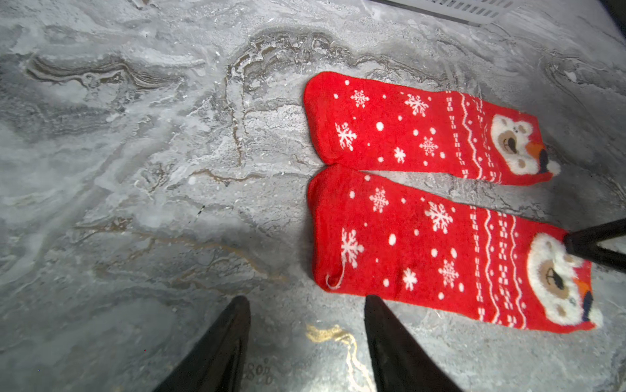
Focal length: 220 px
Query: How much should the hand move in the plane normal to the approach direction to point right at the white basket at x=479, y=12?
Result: right 19.8 cm, up 14.2 cm
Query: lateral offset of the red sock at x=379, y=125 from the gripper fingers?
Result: right 6.1 cm
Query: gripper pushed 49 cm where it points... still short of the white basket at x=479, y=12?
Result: no
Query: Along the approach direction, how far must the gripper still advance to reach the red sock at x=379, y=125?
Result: 12.8 cm
